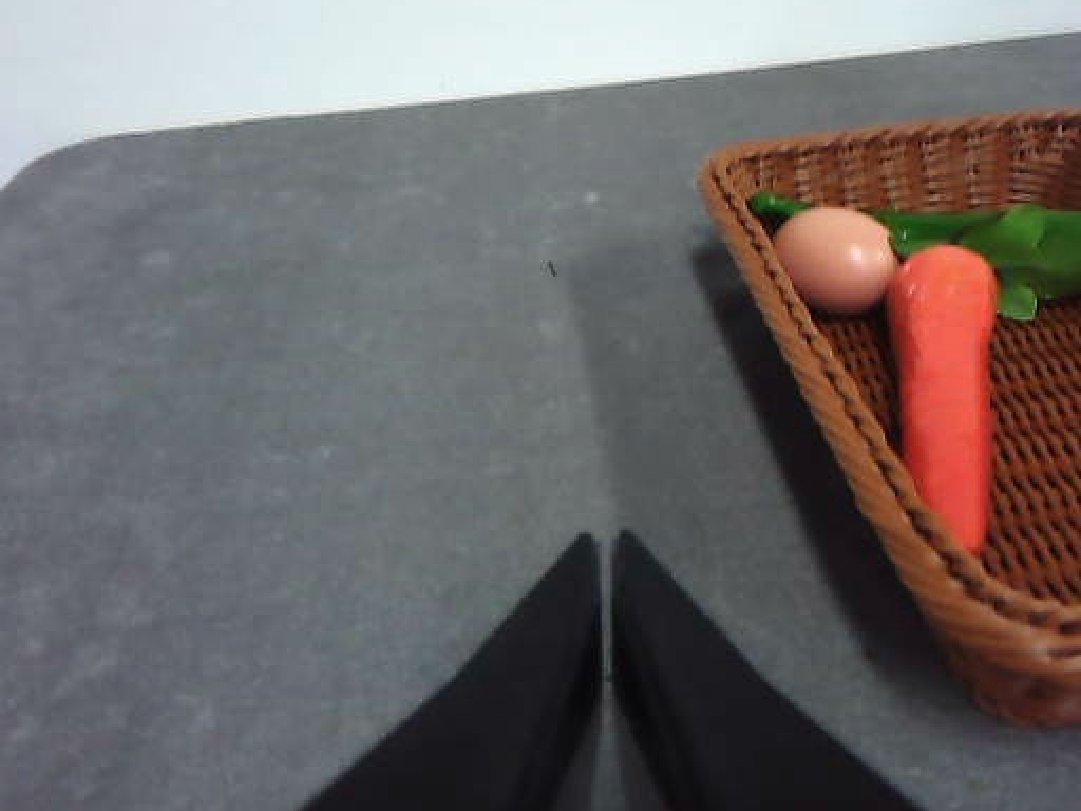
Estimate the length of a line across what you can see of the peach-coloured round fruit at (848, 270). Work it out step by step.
Physical size ≈ 5.0 cm
Edge pixels: (809, 207), (871, 307)
Size in the image = √((871 - 809)² + (307 - 207)²) = 118 px
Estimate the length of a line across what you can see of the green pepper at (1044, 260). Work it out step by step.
Physical size ≈ 3.6 cm
Edge pixels: (1042, 209), (1046, 299)
Size in the image = √((1046 - 1042)² + (299 - 209)²) = 90 px
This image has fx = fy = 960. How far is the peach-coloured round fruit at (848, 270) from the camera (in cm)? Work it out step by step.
Depth = focal length · physical size / size in the image = 960 · 5.0 / 118 = 40.7 cm
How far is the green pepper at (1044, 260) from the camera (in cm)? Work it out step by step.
Depth = focal length · physical size / size in the image = 960 · 3.6 / 90 = 38.4 cm
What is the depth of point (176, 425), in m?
0.388
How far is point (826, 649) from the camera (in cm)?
27.5
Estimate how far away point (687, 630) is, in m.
0.094
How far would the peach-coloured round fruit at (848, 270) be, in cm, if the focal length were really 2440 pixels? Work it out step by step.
Depth = focal length · physical size / size in the image = 2440 · 5.0 / 118 = 103.4 cm
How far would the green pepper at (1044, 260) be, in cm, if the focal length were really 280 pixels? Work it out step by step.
Depth = focal length · physical size / size in the image = 280 · 3.6 / 90 = 11.2 cm
